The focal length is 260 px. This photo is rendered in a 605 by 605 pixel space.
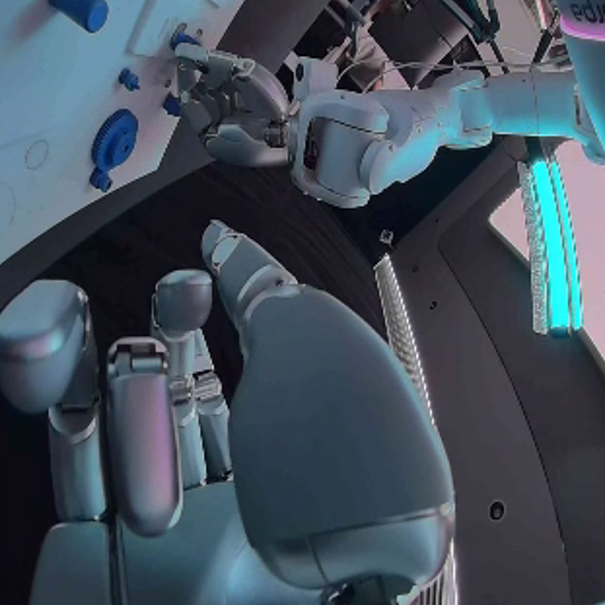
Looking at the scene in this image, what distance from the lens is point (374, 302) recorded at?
8.913 feet

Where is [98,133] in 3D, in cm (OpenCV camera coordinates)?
(-19.3, -14.2, 18.8)

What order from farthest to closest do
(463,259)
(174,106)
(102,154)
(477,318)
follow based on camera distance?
(463,259), (477,318), (174,106), (102,154)

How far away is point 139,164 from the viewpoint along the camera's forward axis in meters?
0.311

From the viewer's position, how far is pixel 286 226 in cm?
186.4

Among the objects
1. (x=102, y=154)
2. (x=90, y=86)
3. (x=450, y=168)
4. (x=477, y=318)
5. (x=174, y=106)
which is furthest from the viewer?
(x=450, y=168)

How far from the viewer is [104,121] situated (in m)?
0.187

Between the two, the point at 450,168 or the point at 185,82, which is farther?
the point at 450,168

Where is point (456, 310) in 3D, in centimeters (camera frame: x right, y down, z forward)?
(117.5, 3.0, 185.5)

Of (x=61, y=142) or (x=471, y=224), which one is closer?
(x=61, y=142)

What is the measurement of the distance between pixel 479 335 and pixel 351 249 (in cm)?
154.1

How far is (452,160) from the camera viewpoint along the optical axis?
8.562ft

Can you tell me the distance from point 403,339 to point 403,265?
80.3 cm

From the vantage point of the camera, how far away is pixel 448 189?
2715mm

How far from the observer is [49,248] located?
21.1 centimetres

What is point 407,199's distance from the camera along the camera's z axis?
9.111 ft

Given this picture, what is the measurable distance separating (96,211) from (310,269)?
64.30 inches

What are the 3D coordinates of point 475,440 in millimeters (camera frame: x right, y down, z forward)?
(1003, 586, 1254)

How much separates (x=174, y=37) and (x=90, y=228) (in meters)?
0.241

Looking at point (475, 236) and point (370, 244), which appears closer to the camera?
point (475, 236)

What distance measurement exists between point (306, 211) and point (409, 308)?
44.44 inches

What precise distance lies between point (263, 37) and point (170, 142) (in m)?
0.239

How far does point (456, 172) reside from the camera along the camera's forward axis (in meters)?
2.647
